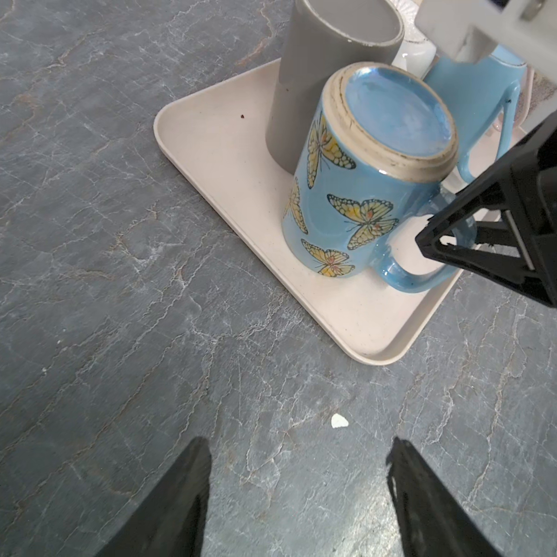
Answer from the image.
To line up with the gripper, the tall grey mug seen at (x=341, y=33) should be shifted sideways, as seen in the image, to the left.
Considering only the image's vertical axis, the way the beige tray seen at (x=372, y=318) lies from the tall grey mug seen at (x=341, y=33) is down.
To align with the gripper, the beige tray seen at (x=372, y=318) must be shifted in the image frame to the left.
